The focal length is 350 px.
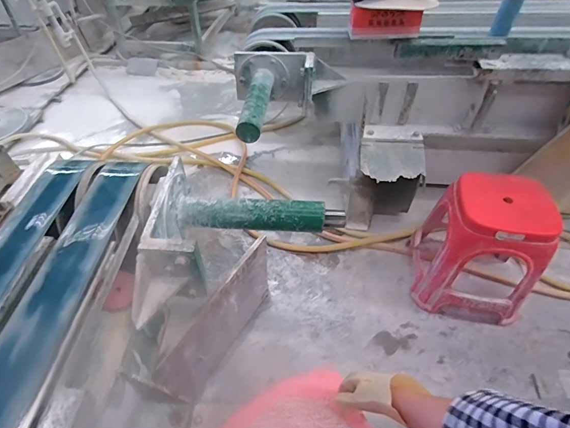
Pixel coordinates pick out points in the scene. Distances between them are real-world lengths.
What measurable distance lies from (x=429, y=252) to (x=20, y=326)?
1.48 m

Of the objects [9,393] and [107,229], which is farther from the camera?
[107,229]

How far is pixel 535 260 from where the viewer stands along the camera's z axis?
126.1 cm

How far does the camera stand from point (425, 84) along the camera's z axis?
4.872ft

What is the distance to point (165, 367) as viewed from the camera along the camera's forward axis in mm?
940

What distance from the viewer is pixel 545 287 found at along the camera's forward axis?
1564 millimetres

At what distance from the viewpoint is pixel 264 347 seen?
4.342ft

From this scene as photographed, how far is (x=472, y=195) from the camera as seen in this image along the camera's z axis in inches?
50.38

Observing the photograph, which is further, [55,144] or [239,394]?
[55,144]

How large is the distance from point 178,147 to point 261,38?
101.1 cm

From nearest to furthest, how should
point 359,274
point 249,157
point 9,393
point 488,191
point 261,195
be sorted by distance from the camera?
point 9,393 < point 488,191 < point 359,274 < point 261,195 < point 249,157

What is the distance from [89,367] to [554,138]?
1.90m

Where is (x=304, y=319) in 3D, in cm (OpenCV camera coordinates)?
(7.1, 43.0, 144.3)

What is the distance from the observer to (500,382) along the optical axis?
1.25 metres

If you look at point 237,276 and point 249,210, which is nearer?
point 249,210

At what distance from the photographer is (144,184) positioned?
2.909ft

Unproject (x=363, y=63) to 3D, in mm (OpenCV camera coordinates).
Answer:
(332, -647, 1543)

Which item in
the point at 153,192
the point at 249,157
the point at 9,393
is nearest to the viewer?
the point at 9,393

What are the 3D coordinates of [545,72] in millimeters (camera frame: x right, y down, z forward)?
(935, -512, 1364)

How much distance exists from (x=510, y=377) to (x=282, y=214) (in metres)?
1.01

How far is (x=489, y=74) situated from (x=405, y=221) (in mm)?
754

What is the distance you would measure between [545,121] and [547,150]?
190mm

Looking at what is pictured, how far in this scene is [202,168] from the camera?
2.11 m
